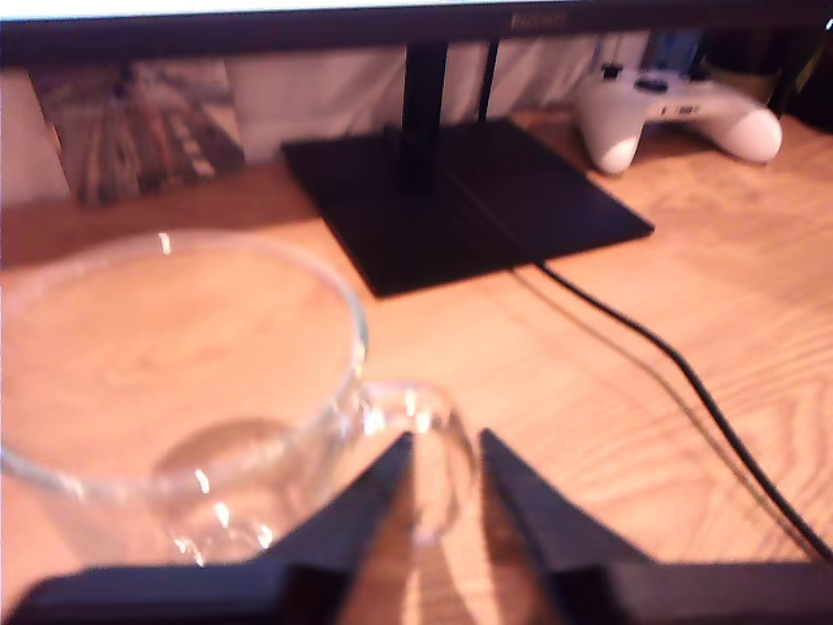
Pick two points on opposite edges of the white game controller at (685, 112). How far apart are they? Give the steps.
Physical size ~ 14.1 cm
Endpoints: (577, 121), (764, 107)
Size in the image = sqrt((764 - 577)**2 + (121 - 107)**2) = 188 px
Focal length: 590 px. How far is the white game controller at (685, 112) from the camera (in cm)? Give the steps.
Distance from the camera = focal length * physical size / size in the image = 590 * 14.1 / 188 = 44.2 cm
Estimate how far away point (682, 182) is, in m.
0.426
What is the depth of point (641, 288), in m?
0.318
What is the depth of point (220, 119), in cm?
36.8
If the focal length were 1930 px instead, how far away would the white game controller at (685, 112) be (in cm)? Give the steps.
Distance from the camera = focal length * physical size / size in the image = 1930 * 14.1 / 188 = 144.8 cm
